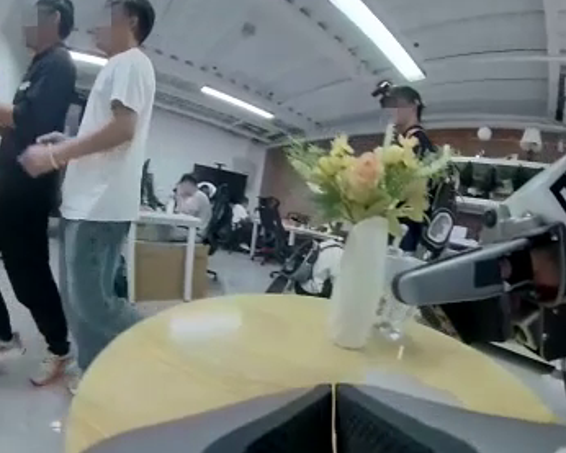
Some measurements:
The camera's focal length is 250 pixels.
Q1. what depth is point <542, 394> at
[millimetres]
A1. About 958 mm.

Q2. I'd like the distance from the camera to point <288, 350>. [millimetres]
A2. Roughly 335 mm.

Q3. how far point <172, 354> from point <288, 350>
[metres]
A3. Roughly 0.160 m.

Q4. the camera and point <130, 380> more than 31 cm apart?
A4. No

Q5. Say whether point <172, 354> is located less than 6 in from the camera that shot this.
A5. No

